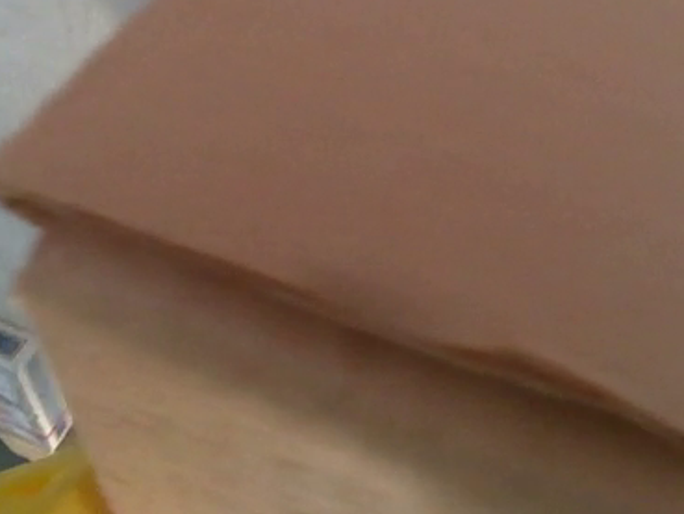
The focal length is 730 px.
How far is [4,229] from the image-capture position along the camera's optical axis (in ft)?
0.84

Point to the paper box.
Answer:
(466, 188)

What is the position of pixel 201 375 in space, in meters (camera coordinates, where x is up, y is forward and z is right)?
(-0.008, 0.048, -0.009)

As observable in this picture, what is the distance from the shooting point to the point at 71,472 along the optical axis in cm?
8.2

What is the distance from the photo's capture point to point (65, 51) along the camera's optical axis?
0.578 feet

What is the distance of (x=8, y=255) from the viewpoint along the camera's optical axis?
0.890 ft

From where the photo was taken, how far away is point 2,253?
0.892ft

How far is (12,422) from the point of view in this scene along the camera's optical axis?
36.6 centimetres

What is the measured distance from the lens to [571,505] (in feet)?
0.14

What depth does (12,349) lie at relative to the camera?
0.32 metres

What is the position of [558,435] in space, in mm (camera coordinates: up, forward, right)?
(-11, 45, 13)
